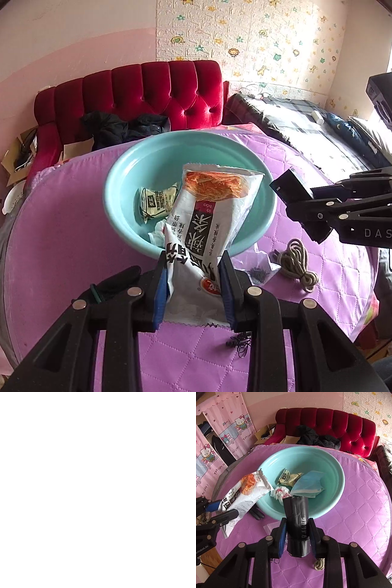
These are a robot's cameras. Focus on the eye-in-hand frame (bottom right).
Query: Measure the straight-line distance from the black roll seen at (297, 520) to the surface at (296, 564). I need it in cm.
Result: I'd say 20.9 centimeters.
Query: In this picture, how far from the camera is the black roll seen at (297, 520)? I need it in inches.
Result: It's 4.1 inches away.
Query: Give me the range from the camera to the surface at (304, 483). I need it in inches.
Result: It's 11.8 inches away.
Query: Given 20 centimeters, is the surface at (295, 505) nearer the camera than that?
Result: Yes.
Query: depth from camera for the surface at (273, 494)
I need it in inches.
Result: The camera is 11.8 inches from the surface at (273, 494).
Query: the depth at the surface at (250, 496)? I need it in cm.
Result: Roughly 12.0 centimeters.
